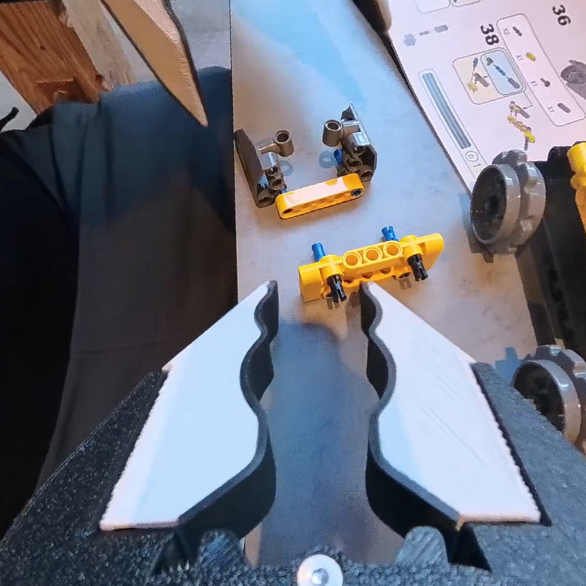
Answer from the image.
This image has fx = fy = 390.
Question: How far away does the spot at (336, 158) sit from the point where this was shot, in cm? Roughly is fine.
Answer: Close to 19 cm.

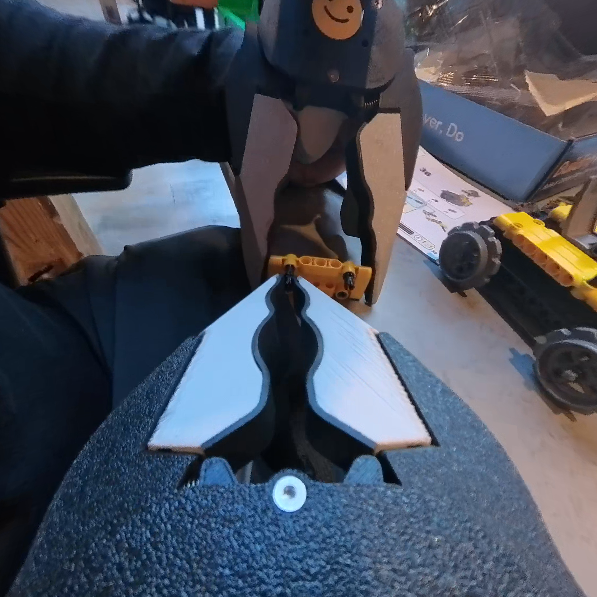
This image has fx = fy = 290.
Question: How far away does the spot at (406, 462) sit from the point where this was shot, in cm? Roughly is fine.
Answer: Close to 6 cm.

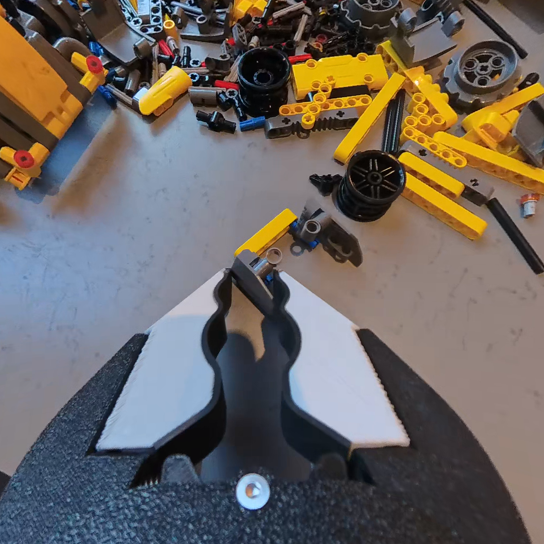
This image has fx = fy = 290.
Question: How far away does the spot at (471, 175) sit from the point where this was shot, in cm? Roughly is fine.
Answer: Close to 18 cm.

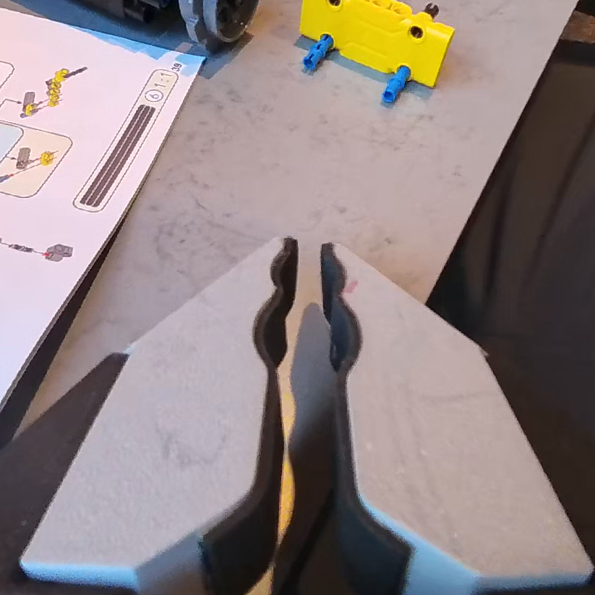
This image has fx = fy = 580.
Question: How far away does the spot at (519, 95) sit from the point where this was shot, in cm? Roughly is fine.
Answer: Close to 22 cm.

